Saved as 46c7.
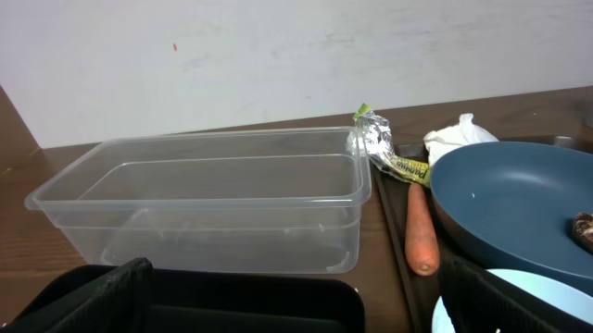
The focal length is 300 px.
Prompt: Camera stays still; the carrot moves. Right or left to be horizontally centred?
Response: left

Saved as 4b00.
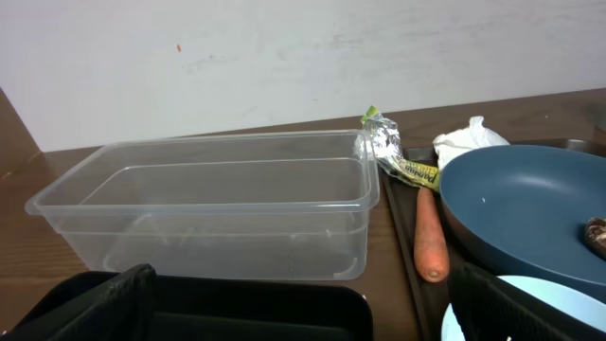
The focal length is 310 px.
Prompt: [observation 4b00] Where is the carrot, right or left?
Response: right

